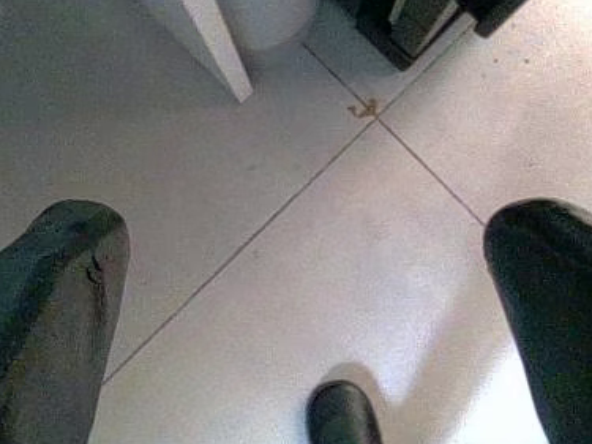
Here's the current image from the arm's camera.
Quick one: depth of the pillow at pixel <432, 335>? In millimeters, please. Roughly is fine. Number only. Not in the image.
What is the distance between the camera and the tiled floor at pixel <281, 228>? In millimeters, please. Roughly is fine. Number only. 655
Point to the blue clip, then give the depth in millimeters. No blue clip in this image.
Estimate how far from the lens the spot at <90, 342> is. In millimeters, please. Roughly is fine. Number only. 86
